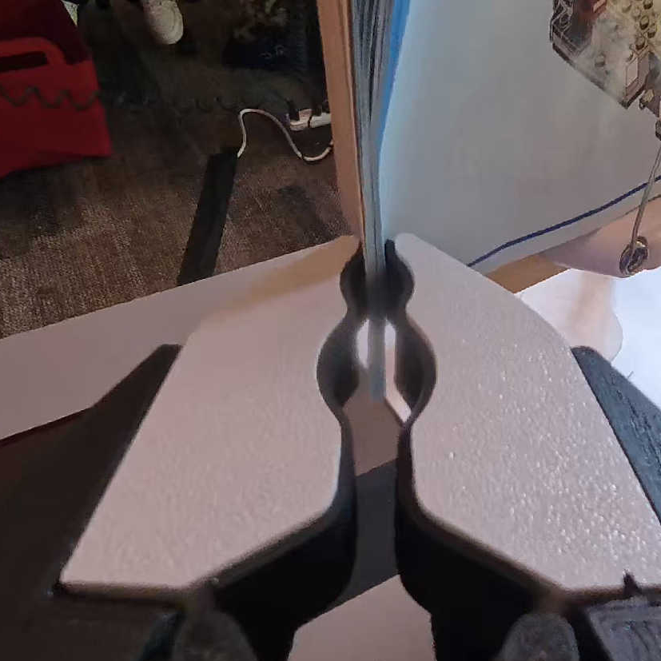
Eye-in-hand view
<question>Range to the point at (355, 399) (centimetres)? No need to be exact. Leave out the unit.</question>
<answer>33</answer>
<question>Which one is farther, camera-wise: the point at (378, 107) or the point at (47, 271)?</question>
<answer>point at (47, 271)</answer>
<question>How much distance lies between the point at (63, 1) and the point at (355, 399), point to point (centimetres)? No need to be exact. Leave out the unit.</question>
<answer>189</answer>
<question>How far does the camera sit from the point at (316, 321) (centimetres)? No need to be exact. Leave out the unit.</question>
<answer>10</answer>
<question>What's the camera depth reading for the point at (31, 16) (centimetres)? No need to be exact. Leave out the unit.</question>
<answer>166</answer>
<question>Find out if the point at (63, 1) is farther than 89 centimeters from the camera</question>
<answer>yes</answer>
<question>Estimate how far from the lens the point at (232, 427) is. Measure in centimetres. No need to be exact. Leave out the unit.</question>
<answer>8</answer>
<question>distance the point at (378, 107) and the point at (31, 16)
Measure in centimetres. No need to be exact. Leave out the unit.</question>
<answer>189</answer>
